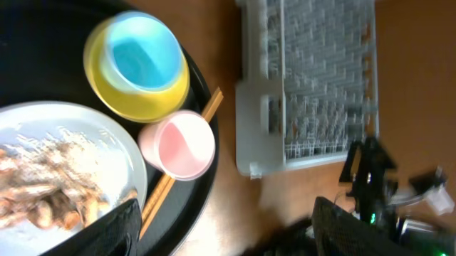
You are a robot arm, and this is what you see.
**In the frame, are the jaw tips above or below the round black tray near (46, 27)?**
below

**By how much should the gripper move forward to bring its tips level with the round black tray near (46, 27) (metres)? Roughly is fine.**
0.20 metres

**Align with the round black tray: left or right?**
left

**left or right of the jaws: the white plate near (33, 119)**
left

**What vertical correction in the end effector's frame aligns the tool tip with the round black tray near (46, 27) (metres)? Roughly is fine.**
up 0.06 metres

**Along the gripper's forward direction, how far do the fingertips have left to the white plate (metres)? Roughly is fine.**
0.14 metres

